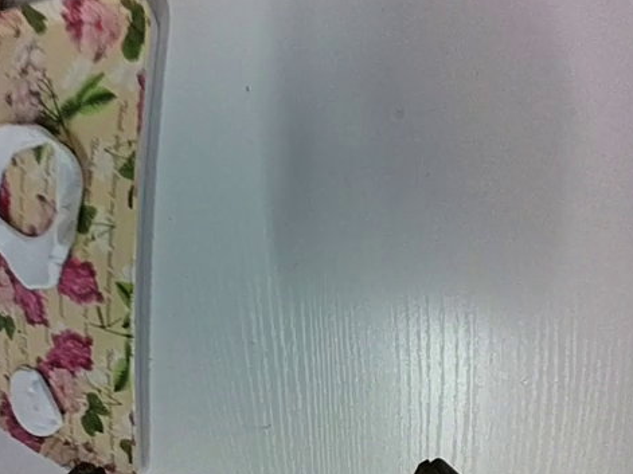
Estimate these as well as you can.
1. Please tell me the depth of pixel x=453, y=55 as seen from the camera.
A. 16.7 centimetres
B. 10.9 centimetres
A
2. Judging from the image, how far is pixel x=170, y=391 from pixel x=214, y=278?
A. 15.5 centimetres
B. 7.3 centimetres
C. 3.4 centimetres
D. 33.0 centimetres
B
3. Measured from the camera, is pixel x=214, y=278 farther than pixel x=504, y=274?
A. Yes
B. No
A
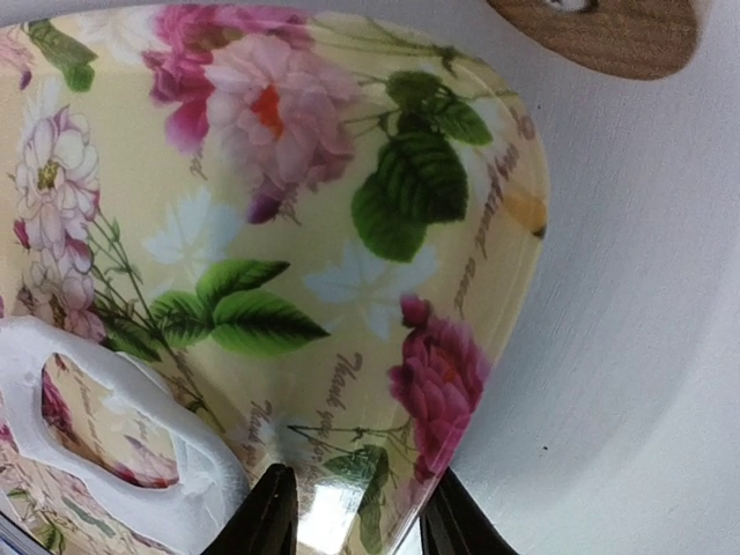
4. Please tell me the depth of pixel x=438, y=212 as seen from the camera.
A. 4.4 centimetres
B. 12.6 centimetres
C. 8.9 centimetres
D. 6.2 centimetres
D
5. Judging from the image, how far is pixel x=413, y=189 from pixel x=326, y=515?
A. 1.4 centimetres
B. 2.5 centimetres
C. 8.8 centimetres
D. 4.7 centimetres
C
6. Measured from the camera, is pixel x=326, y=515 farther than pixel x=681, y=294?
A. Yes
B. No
A
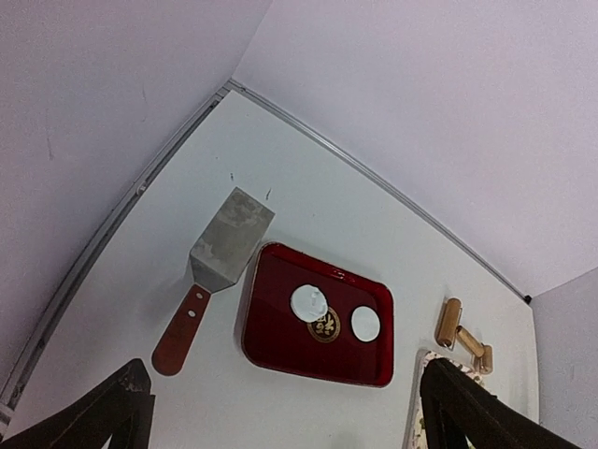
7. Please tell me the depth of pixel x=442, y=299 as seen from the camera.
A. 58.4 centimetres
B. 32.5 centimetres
A
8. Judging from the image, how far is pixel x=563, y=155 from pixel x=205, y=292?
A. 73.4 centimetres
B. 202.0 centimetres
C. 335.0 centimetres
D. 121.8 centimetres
A
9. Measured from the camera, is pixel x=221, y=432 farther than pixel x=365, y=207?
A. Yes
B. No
B
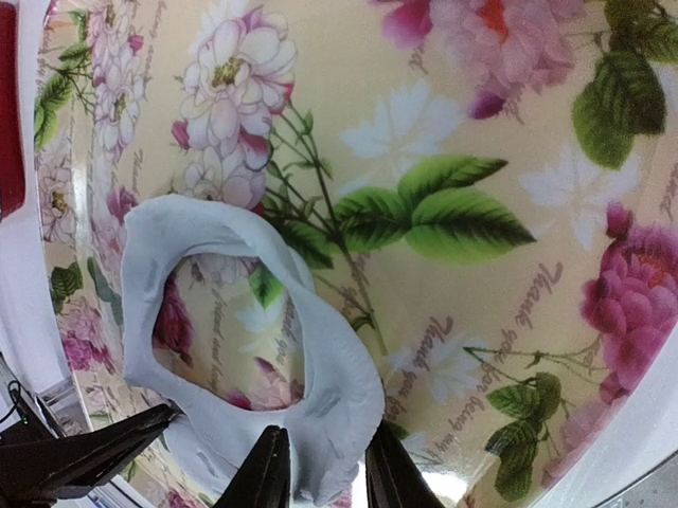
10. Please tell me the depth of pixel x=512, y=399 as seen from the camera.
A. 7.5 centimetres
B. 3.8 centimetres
A
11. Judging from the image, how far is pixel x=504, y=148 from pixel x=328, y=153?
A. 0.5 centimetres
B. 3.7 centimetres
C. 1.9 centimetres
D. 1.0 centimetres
B
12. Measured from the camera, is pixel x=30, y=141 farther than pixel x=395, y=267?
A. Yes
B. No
A
